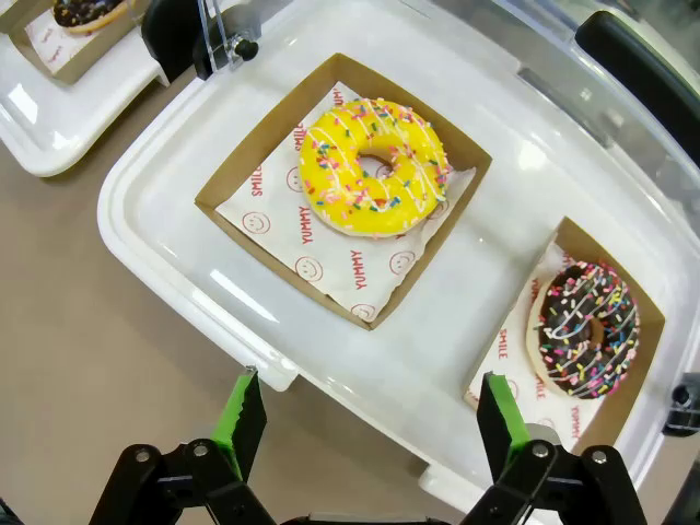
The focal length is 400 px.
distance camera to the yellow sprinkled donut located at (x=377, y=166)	10.1 inches
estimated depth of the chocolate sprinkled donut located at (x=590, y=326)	8.9 inches
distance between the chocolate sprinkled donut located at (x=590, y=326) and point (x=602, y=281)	1.2 inches
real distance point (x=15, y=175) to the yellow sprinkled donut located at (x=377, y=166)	11.8 inches
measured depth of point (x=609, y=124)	10.3 inches
